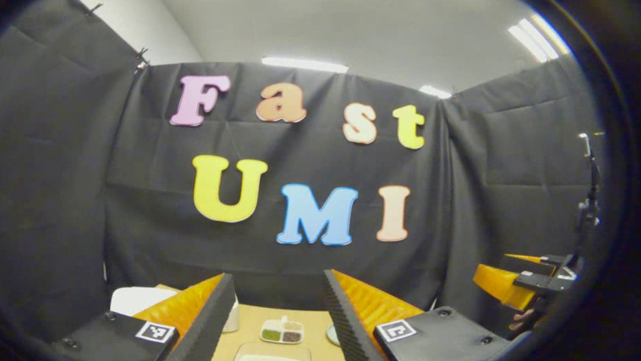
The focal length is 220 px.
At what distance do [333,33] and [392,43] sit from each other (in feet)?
2.58

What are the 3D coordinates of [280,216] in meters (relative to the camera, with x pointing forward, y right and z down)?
(0.990, -0.183, 0.191)

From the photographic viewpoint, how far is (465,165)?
89.9 centimetres

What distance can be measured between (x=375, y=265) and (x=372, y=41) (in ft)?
9.33

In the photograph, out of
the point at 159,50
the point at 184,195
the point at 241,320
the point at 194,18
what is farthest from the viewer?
the point at 194,18

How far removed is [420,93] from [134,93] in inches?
69.58

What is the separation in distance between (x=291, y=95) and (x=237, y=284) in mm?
1134

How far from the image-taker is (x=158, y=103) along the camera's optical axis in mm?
910

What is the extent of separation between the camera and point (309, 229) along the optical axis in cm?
100.2

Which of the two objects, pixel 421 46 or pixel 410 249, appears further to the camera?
pixel 421 46

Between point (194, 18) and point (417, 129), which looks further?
point (194, 18)

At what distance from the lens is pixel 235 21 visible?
1913mm

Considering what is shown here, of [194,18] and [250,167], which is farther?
[194,18]

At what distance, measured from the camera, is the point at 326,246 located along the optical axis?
1.02 metres

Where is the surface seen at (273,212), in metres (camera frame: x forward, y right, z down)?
(0.986, -0.214, 0.169)

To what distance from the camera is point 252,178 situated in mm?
970

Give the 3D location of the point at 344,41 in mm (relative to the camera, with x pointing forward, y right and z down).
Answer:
(2367, 422, -2062)

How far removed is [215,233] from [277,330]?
581 mm

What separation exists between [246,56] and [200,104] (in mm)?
2422

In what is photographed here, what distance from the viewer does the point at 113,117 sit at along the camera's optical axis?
2.442 feet

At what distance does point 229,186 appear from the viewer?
95.2cm

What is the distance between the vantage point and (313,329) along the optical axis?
72.9cm

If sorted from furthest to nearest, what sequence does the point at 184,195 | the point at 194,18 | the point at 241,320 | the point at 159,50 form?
the point at 194,18
the point at 159,50
the point at 184,195
the point at 241,320
